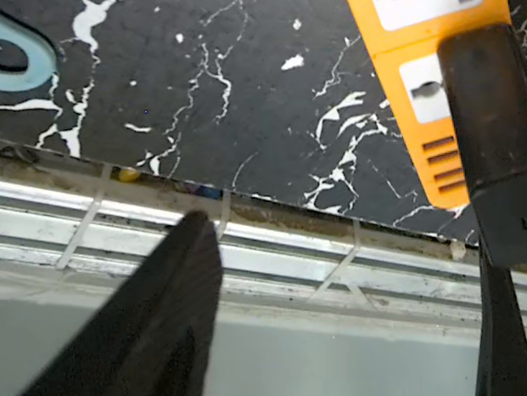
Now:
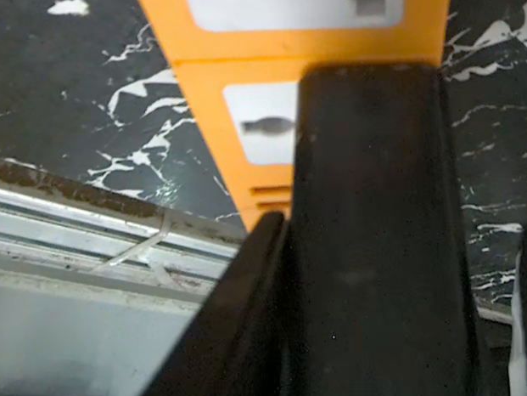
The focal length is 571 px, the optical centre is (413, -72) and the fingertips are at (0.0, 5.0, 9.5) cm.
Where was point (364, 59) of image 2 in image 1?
[469, 29]
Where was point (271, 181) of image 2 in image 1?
[436, 135]
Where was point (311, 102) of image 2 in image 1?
[446, 62]
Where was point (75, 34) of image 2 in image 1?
[296, 81]
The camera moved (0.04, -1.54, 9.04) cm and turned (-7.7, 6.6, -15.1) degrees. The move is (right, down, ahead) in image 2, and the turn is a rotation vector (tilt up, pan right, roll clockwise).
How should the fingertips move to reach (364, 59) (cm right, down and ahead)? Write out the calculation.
In image 1: (469, 29)
Lens distortion: small
Without the rotation = (469, 29) rotated by (7.7, -6.6, 15.1) degrees = (386, -46)
Parallax in y = -46 - 59 = -105 px
Pixels from centre = -46 - (-72) = 26 px
Depth = (focal length · move down - pixels from centre · move ahead) / parallax = (571 · (-1.54) - 26 · 9.04) / (-105) = (-879.34 - 235.04) / (-105) = -1114.38 / (-105) = 10.6 cm
Right of the camera = (x - centre x) · depth / focal length = (364 - 413) · 10.6 / 571 = -0.9 cm
Down from the camera = (y - centre y) · depth / focal length = (59 - (-72)) · 10.6 / 571 = 2.4 cm
Offset = (right, down, depth) - fingertips = (-0.9, 2.4, 10.6) - (0.0, 5.0, 9.5) = (-0.9, -2.6, 1.1) cm
Between the fingers? no
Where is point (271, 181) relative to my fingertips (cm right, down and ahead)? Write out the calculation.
In image 1: (436, 135)
Lens distortion: small
Without the rotation = (436, 135) rotated by (7.7, -6.6, 15.1) degrees = (328, 44)
Parallax in y = 44 - 181 = -137 px
Pixels from centre = 44 - (-72) = 116 px
Depth = (focal length · move down - pixels from centre · move ahead) / parallax = (571 · (-1.54) - 116 · 9.04) / (-137) = (-879.34 - 1048.64) / (-137) = -1927.98 / (-137) = 14.1 cm
Right of the camera ≈ -3.5 cm
Down from the camera ≈ 5.8 cm
Offset = (right, down, depth) - fingertips = (-3.5, 5.8, 14.1) - (0.0, 5.0, 9.5) = (-3.5, 0.8, 4.6) cm
Between the fingers? no
